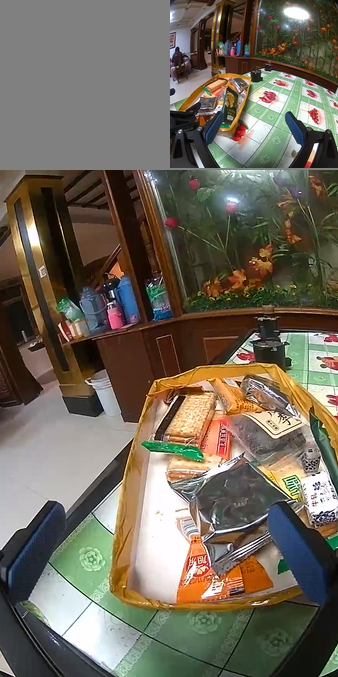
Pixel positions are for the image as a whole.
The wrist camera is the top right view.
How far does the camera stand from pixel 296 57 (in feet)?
3.816

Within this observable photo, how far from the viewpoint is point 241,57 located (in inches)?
61.29

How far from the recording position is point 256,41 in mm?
1412

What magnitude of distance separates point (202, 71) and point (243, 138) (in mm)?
3540

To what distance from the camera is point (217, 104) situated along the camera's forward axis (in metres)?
0.207

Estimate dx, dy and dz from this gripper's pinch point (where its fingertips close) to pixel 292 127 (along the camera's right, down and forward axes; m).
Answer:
(0.046, 0.007, -0.050)

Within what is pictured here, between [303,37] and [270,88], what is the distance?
1219 millimetres

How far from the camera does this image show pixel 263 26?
1228 mm

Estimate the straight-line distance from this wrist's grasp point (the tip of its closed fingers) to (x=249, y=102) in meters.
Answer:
0.161

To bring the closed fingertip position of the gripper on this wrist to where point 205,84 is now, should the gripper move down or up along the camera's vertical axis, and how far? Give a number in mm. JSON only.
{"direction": "up", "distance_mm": 48}

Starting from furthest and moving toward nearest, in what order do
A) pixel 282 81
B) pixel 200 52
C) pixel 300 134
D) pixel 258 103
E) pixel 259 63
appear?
1. pixel 200 52
2. pixel 259 63
3. pixel 282 81
4. pixel 258 103
5. pixel 300 134

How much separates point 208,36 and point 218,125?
492.1 cm

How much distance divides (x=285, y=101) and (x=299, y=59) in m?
1.170

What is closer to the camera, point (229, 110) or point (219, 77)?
point (229, 110)

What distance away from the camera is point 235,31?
2.059 meters

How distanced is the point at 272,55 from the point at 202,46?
130.38 inches

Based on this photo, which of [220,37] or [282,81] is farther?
[220,37]

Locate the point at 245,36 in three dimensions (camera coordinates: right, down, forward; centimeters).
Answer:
(-18.2, -102.4, 147.1)

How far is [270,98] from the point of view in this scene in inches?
12.48

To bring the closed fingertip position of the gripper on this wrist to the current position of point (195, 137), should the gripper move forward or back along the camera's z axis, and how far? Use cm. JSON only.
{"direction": "back", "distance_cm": 8.1}

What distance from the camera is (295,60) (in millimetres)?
1189

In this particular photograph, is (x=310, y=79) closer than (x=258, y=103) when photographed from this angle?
No

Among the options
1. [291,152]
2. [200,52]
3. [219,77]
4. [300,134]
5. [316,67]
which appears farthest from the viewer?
[200,52]

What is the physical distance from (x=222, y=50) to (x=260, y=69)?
1.501 meters

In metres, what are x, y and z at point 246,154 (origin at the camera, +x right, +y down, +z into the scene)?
(-0.015, 0.150, 0.119)

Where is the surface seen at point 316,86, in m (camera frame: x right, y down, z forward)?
(0.501, 0.007, 0.497)

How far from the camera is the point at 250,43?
142.0cm
